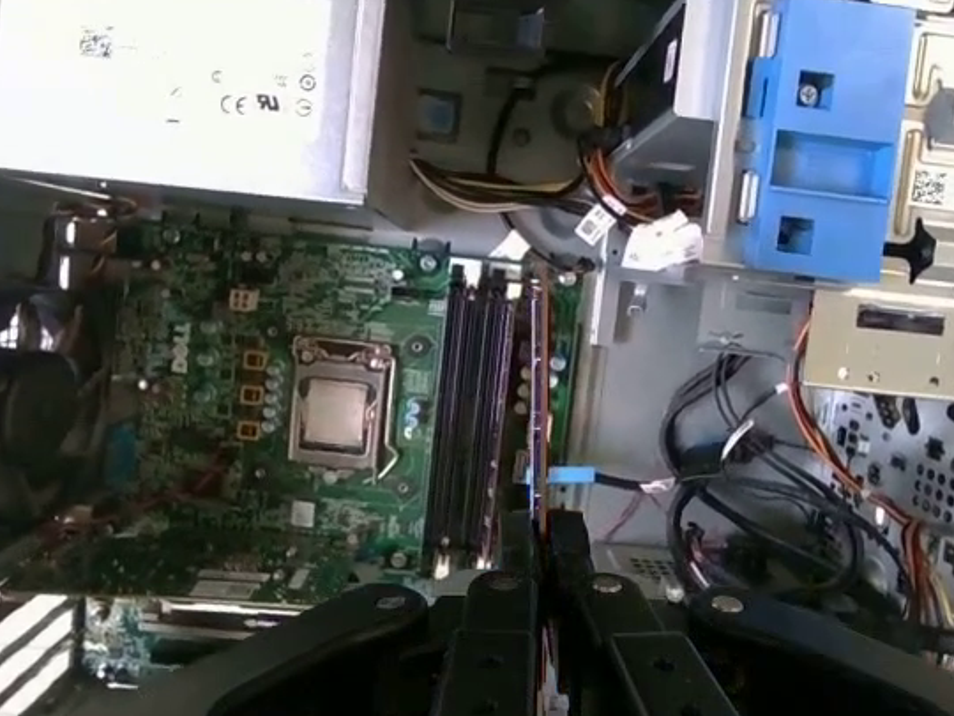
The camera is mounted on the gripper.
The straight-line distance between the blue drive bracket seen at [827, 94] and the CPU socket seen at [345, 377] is 9.9 in.
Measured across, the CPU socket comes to 1.9 in.
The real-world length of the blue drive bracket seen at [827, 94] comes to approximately 3.2 in.
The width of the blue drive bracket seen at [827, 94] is 1.7 in.
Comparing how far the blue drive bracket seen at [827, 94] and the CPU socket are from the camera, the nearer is the blue drive bracket.
